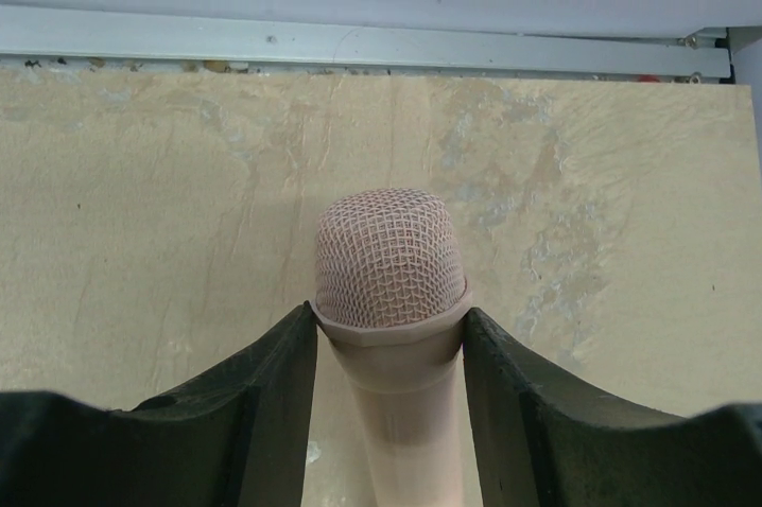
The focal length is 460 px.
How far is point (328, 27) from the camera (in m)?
0.242
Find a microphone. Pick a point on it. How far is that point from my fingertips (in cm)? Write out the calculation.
Where the fingertips would meet: at (389, 342), depth ≈ 14.8 cm
Microphone: at (391, 304), depth ≈ 11.8 cm
Ahead = object depth - fingertip depth = 11.8 - 14.8 = -3.0 cm
Right of the fingertips ≈ 0.1 cm
Down from the fingertips ≈ -1.5 cm
Total distance = sqrt(ahead^2 + right^2 + down^2) = sqrt((-3.0)^2 + 0.1^2 + (-1.5)^2) = 3.4 cm
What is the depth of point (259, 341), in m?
0.112
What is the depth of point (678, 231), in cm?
29.7
